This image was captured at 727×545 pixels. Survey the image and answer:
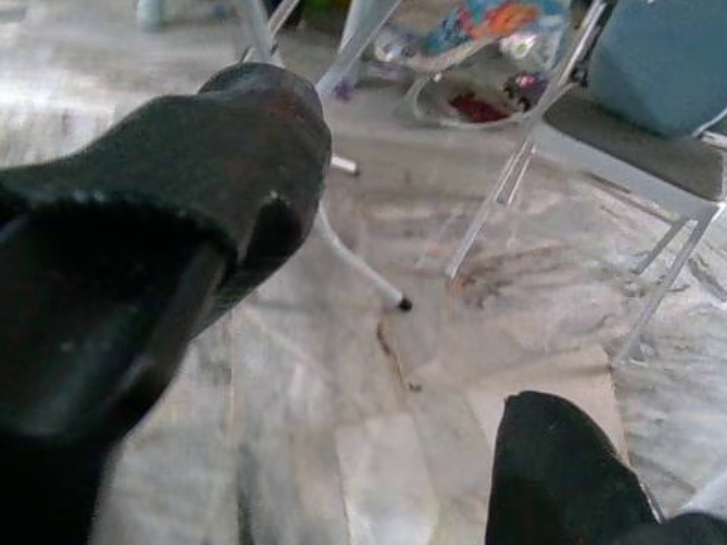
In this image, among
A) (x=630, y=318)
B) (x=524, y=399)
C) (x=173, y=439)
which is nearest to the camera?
(x=524, y=399)

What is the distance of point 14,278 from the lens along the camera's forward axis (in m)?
0.07

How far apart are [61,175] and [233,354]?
108.7 centimetres

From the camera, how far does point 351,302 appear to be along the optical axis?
1.28 m

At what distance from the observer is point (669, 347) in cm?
135.3

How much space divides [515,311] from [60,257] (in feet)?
4.21

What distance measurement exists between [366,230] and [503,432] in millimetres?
1340

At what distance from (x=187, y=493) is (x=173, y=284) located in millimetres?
929

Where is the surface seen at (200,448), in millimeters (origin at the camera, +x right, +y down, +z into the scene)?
(-265, 287, 984)

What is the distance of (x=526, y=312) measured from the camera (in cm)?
130.4

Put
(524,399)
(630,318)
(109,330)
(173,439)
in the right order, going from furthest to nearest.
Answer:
1. (630,318)
2. (173,439)
3. (524,399)
4. (109,330)

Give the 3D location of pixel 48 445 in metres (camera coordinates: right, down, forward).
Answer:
(-0.034, 0.019, 0.066)

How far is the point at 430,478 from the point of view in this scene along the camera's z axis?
102.6 cm

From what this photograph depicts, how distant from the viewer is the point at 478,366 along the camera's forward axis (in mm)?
1171

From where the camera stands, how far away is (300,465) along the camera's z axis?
1.00m

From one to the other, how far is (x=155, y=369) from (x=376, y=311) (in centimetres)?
120.4

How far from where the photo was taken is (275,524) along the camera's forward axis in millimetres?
924

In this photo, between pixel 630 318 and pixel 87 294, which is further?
pixel 630 318

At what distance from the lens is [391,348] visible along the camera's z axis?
121.6cm

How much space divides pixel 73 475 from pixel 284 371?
1075 mm

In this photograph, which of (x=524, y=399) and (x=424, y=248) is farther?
(x=424, y=248)

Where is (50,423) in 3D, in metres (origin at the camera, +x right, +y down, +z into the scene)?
(-0.035, 0.017, 0.067)

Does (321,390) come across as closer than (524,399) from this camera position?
No
